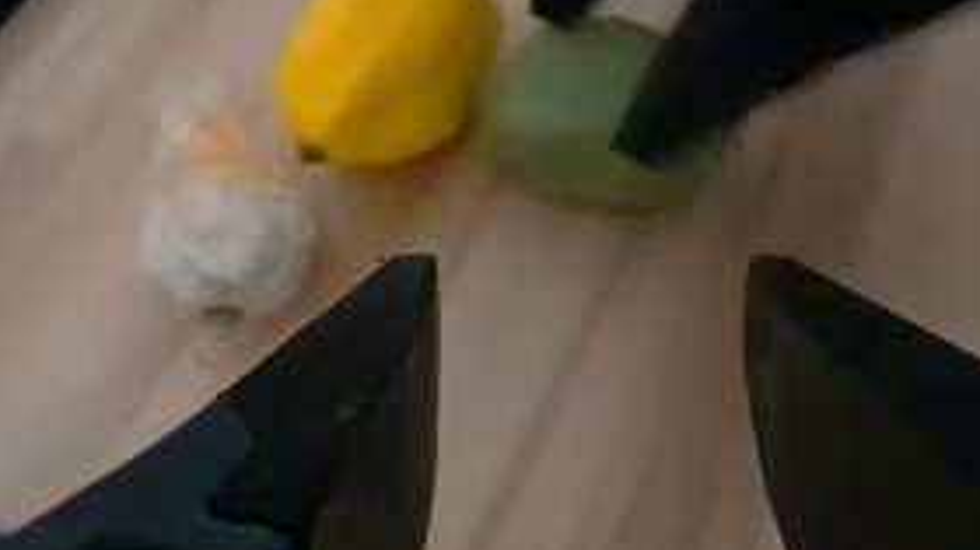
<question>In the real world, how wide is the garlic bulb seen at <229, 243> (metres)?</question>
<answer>0.038 metres</answer>
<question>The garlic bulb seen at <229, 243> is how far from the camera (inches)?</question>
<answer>10.0 inches</answer>
